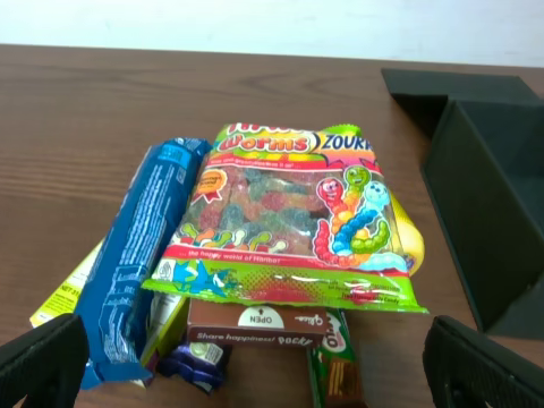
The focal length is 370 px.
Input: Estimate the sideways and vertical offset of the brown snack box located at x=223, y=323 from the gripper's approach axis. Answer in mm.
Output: Aligning the claw with the brown snack box located at x=223, y=323 in the end effector's frame takes 15mm left and 68mm down.
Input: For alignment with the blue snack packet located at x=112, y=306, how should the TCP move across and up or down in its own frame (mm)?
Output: To center the blue snack packet located at x=112, y=306 on the tool axis, the gripper moves 69mm left and 53mm down.
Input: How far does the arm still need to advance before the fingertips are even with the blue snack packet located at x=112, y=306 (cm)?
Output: Projected onto the approach axis, the distance from the fingertips to the blue snack packet located at x=112, y=306 comes to 7.0cm.
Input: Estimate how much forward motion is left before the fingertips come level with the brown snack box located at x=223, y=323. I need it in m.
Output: The approach-axis offset between the TCP and the brown snack box located at x=223, y=323 is 0.074m.
